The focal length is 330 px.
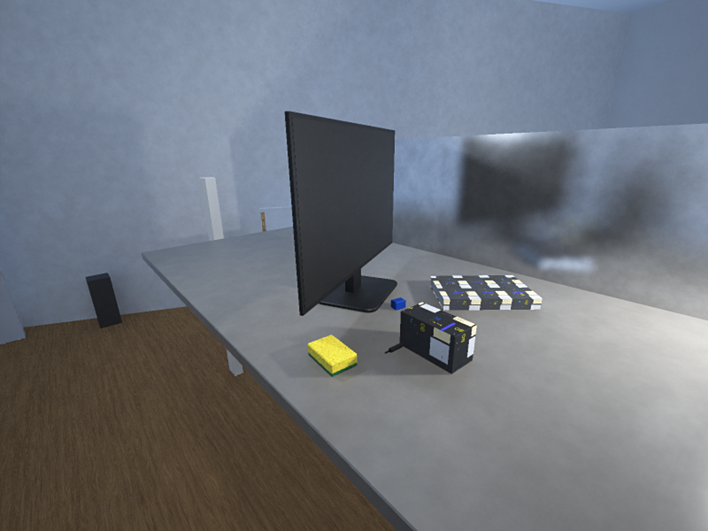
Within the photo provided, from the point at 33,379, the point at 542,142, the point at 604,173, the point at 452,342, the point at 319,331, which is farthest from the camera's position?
the point at 33,379

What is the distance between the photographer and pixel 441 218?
4.052 ft

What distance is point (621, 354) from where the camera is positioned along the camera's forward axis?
2.096 ft

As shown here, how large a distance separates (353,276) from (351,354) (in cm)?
32.2

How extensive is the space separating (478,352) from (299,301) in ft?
1.194

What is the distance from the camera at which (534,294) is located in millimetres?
839

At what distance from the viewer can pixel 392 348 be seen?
2.144 ft

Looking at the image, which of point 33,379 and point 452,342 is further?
point 33,379

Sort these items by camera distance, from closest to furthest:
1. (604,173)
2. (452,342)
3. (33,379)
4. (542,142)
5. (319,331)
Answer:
(452,342)
(319,331)
(604,173)
(542,142)
(33,379)

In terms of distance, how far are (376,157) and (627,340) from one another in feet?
2.361

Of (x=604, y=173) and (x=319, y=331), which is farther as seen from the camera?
(x=604, y=173)

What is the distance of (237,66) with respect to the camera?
245.9 cm

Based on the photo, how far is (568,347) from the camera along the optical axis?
0.664 metres

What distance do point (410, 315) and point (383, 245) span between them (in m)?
0.469

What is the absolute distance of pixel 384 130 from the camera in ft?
3.163

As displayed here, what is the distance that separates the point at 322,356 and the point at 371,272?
52.9 centimetres

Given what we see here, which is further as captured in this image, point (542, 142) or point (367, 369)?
point (542, 142)

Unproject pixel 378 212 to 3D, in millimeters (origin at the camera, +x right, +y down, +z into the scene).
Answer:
(73, -158, 996)

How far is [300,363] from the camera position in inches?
24.67

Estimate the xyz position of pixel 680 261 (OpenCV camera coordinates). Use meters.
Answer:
(0.757, -0.009, 0.771)

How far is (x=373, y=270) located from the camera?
43.89 inches

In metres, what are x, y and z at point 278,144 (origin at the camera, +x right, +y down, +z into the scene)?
(-0.615, -0.982, 2.701)

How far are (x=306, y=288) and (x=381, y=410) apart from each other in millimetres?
265
